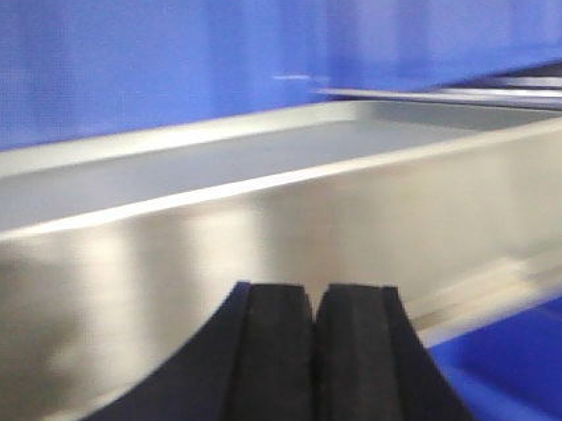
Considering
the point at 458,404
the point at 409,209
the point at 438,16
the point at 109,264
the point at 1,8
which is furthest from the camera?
the point at 438,16

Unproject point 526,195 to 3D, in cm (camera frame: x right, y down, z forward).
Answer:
(12.7, -0.8, 33.5)

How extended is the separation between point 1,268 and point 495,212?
0.225 m

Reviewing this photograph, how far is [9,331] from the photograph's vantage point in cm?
19.3

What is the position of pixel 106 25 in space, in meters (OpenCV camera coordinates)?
(-0.123, -0.130, 0.462)

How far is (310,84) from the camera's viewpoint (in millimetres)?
611

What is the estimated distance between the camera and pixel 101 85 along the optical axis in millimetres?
472

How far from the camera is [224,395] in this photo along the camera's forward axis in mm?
81

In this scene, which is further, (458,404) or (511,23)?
(511,23)

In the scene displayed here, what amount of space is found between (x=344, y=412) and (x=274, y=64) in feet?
1.642

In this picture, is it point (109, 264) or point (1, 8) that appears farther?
point (1, 8)

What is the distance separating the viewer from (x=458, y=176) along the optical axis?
0.304 m

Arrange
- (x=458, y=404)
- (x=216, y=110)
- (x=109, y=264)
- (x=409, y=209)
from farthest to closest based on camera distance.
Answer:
(x=216, y=110) → (x=409, y=209) → (x=109, y=264) → (x=458, y=404)

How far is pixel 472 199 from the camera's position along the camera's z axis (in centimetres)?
30.9

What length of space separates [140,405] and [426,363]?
0.132 ft

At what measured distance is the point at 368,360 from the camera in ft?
0.307

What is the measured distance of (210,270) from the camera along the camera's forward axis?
8.93 inches

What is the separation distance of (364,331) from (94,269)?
0.126m

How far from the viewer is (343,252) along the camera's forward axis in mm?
264

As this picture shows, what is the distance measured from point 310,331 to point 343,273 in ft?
0.530

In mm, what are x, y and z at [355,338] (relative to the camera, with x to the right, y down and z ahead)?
(11, 19, 99)

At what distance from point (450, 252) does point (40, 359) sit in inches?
7.25

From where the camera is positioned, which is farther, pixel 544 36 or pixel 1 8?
pixel 544 36
